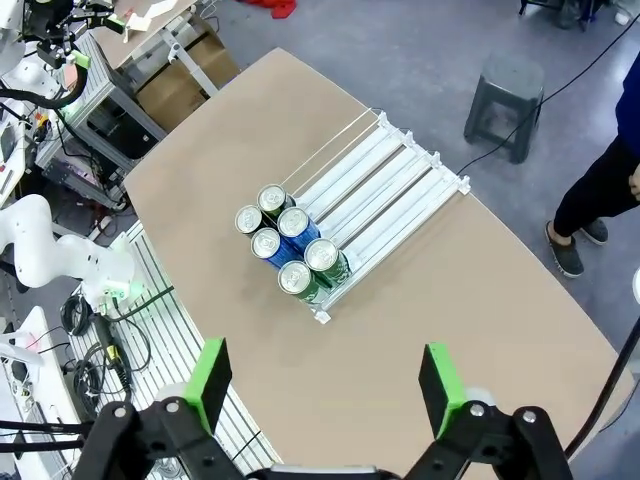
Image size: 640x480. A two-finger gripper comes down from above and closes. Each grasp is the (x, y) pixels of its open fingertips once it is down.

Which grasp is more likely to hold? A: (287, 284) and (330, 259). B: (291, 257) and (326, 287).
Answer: B

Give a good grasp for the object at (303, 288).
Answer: [[289, 258], [306, 308]]

